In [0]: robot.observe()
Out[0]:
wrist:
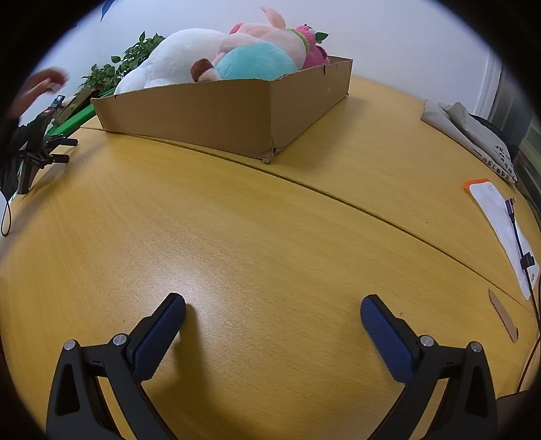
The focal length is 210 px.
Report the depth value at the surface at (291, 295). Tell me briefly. 11.7 cm, roughly.
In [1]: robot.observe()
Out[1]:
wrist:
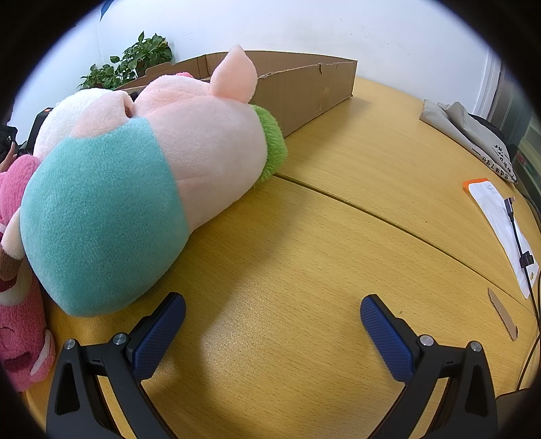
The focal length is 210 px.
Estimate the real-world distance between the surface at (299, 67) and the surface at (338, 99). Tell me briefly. Somewhere around 18.0 cm.
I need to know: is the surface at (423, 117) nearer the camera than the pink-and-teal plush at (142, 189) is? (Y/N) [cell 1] N.
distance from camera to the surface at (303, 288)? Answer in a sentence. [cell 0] It's about 12.0 cm away.
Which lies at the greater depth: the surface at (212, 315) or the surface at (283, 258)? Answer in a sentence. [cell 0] My answer is the surface at (283, 258).
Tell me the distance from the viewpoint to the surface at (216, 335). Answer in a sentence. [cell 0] The camera is 10.3 cm from the surface at (216, 335).
